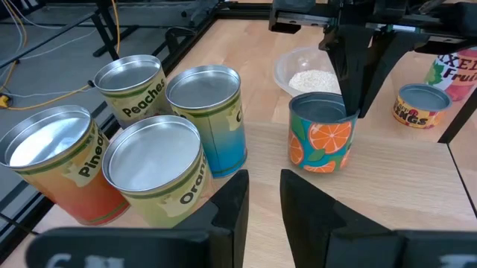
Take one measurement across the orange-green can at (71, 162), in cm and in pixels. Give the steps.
Real span ≈ 6.7 cm
Edges: (47, 196), (98, 128)
Span in the image = sqrt((98 - 47)^2 + (196 - 128)^2) = 85 px
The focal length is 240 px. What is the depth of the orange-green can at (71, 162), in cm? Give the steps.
Depth = focal length * real span / span in the image = 240 * 6.7 / 85 = 18.9 cm
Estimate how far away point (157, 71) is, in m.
0.244
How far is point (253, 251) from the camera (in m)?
0.205
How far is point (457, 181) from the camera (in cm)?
23.4
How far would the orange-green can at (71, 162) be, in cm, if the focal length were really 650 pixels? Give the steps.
Depth = focal length * real span / span in the image = 650 * 6.7 / 85 = 51.2 cm
